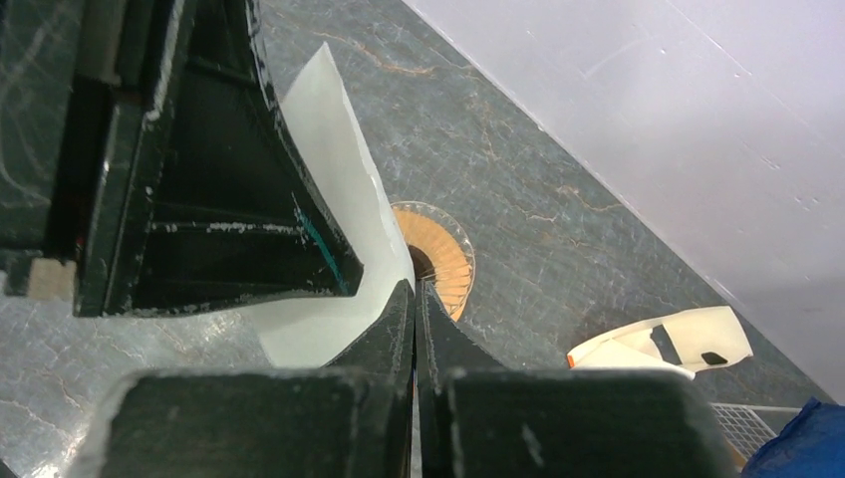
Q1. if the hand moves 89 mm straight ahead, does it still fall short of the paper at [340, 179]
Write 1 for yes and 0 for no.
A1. 0

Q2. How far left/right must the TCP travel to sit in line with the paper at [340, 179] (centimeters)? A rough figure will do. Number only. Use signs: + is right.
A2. -3

